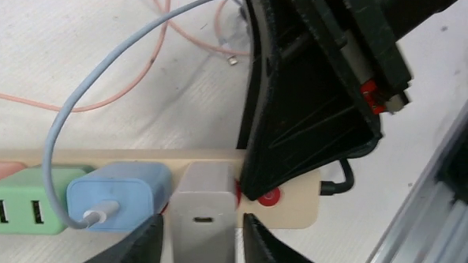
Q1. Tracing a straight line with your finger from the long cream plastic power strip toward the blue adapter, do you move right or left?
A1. Left.

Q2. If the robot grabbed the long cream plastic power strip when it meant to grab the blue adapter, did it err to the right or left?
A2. Right.

